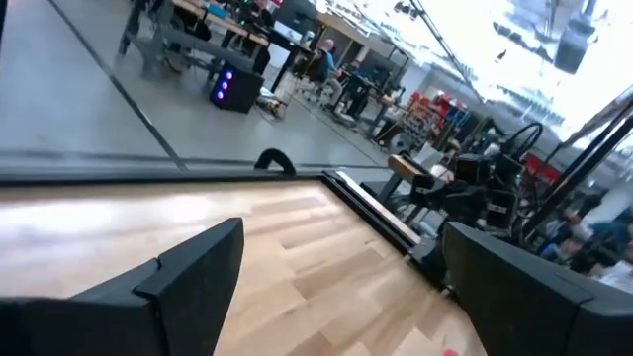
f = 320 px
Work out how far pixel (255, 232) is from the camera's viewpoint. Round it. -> approx. 55cm
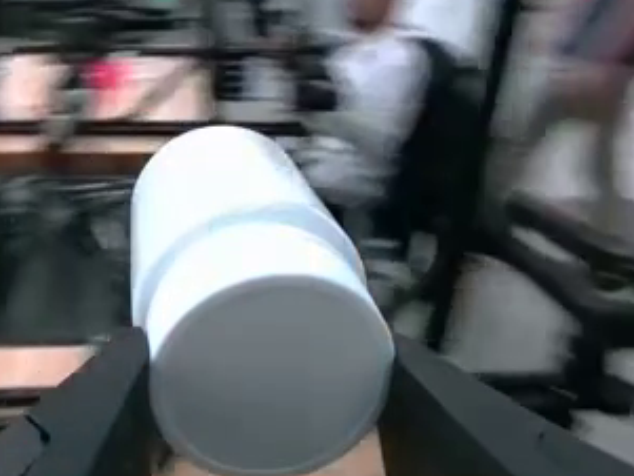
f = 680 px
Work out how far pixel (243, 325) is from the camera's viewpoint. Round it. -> approx. 9cm
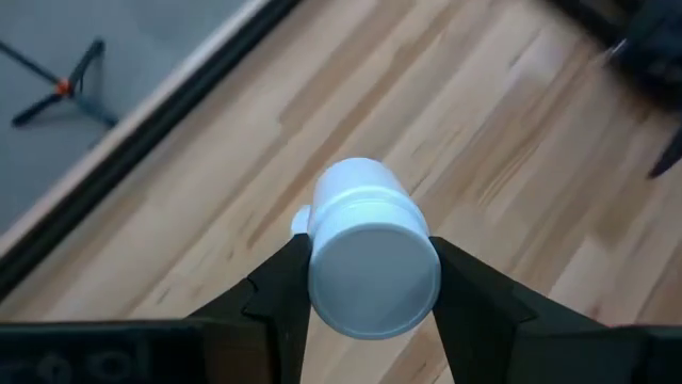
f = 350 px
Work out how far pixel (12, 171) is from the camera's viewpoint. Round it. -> approx. 115cm
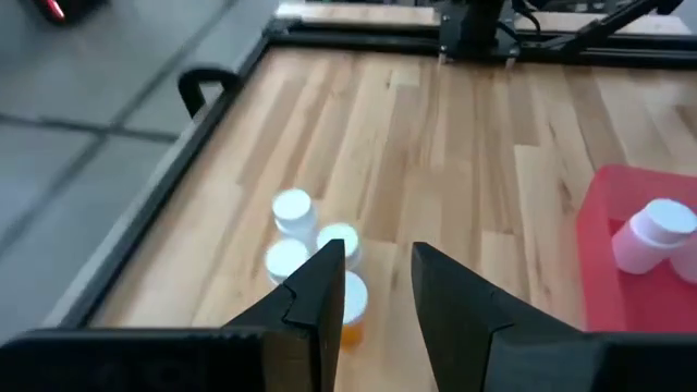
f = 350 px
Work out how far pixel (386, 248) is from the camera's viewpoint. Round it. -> approx. 38cm
